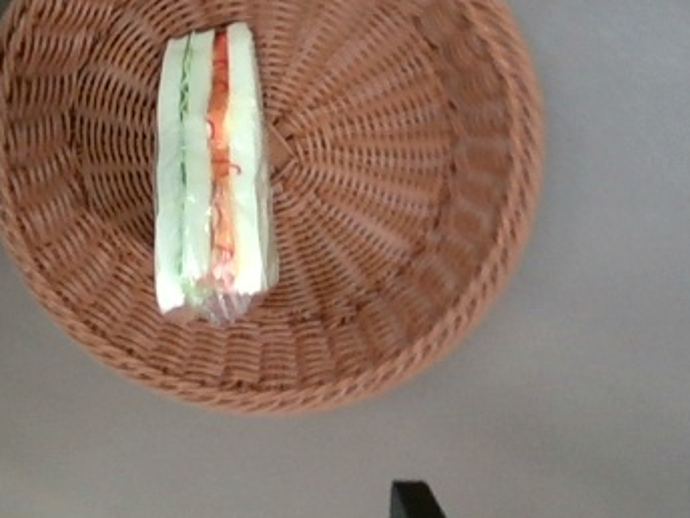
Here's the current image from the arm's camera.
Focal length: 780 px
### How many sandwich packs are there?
Just one.

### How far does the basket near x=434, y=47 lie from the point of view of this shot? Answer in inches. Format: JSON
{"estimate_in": 16.6}

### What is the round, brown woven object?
It is a wicker basket.

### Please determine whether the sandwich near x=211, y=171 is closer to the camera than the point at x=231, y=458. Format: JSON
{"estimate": true}

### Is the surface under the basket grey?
Yes, the surface is grey.

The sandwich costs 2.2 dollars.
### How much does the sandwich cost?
The sandwich costs 2.2 dollars.

